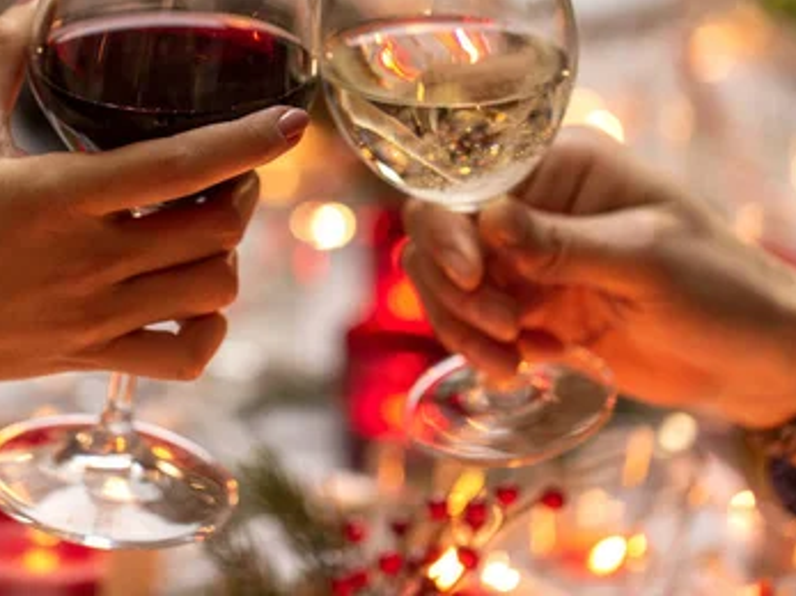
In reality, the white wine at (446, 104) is 0.071 m wide.
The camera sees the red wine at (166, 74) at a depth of 0.673 m.
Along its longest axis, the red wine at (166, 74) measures 0.078 m.
